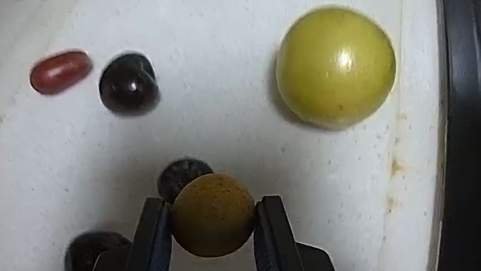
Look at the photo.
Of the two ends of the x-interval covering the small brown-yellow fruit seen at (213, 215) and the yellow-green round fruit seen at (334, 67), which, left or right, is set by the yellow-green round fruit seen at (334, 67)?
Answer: right
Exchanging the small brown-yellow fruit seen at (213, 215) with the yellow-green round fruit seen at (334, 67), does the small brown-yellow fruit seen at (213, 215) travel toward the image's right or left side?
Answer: right
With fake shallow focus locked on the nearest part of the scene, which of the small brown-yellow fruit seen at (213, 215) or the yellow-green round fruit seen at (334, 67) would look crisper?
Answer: the small brown-yellow fruit
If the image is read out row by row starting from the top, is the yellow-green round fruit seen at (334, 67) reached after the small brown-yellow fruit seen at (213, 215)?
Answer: no
